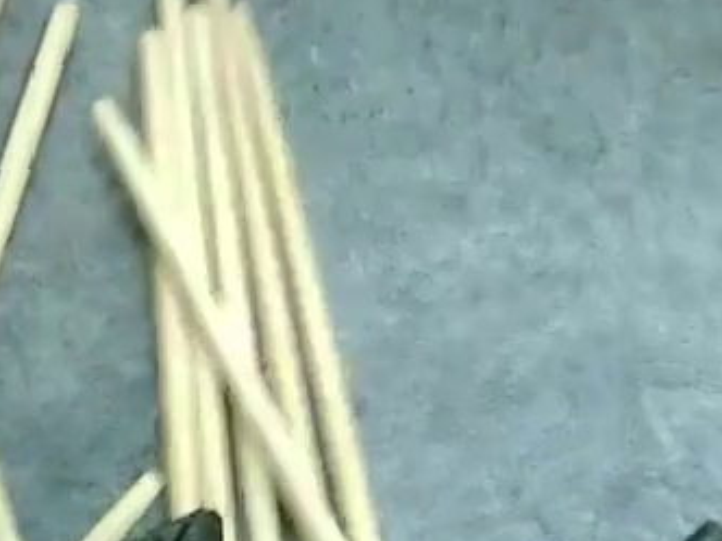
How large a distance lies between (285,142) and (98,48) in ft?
0.181

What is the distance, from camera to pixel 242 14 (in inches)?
10.64

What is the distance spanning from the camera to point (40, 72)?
242mm

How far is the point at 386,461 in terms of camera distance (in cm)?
20.6

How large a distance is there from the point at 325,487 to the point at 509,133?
0.365 feet

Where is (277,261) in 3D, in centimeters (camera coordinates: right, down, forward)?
(-2.0, -0.2, 22.9)

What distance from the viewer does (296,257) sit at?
0.750 ft

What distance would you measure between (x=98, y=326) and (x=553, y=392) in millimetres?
102

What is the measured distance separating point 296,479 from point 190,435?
0.024 m

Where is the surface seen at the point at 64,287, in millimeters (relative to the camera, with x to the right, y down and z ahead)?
(-66, 4, 215)

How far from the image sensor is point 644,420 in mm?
221

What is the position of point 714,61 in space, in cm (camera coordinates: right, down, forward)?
(10.0, -5.9, 29.2)

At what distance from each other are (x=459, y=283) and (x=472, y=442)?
0.133 feet

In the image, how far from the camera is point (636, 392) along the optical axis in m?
0.225

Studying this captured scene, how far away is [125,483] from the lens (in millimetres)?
193

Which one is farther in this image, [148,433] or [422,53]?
[422,53]

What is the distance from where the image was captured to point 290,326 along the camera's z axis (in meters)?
0.220

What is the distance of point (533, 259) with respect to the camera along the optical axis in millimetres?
241

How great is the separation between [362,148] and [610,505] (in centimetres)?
10.5
